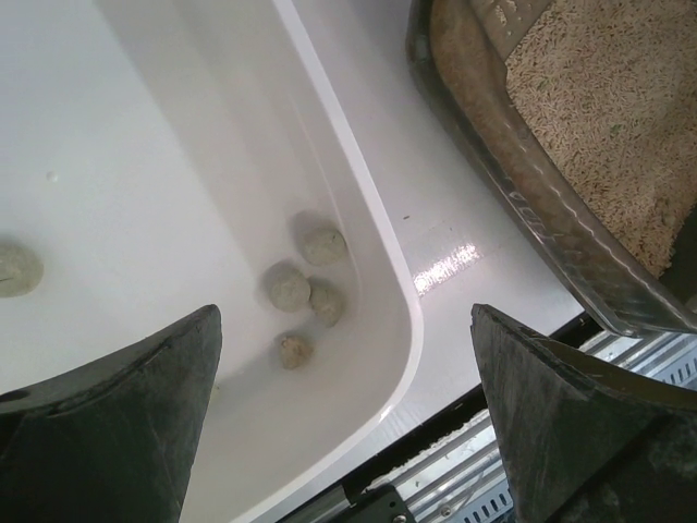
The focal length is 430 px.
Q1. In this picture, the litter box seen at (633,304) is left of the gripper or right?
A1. right

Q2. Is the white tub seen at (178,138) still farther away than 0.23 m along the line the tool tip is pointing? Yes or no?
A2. no

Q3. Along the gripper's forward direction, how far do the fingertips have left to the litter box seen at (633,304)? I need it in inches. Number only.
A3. 3.6

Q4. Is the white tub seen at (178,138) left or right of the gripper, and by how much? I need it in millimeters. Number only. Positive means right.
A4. -114

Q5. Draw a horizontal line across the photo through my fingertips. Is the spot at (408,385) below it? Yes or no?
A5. yes

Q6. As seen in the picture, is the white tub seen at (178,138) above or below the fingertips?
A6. above

